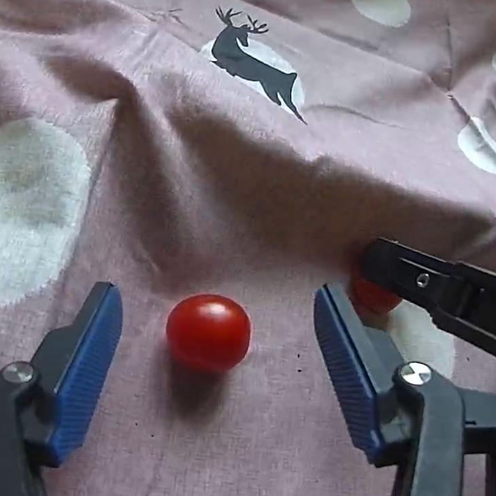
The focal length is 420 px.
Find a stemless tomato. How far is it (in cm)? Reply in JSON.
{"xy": [208, 333], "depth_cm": 12.6}
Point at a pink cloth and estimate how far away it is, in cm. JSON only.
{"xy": [154, 164], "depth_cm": 14.8}
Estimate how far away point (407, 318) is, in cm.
18.2
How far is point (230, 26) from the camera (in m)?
0.256
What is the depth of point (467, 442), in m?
0.060
